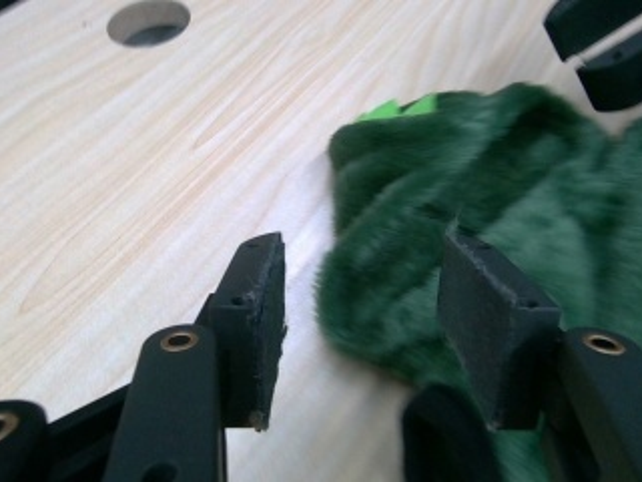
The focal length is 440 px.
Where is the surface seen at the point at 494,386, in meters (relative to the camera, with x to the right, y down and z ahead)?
(0.031, 0.026, 0.076)

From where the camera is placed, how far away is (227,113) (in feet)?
0.732

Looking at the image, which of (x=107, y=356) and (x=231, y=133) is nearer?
(x=107, y=356)

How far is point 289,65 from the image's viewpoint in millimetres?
241

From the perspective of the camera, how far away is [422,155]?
0.152 meters

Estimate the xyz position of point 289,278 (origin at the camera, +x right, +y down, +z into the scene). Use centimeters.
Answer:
(-1.2, 1.5, 17.5)

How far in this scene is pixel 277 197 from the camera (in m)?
0.195

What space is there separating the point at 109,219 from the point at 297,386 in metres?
0.111

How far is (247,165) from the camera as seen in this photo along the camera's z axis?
20.5 cm

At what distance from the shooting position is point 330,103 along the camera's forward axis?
22.5 cm

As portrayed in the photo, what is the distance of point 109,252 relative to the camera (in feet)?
0.599

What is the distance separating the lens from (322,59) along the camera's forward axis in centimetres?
24.4

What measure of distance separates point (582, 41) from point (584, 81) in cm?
3.5

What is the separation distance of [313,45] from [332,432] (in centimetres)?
20.5

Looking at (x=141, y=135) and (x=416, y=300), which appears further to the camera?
(x=141, y=135)

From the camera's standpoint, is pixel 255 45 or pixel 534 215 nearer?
pixel 534 215

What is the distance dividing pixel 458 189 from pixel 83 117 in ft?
0.626

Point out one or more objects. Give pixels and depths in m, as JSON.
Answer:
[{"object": "cloth", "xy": [540, 231], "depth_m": 0.139}]
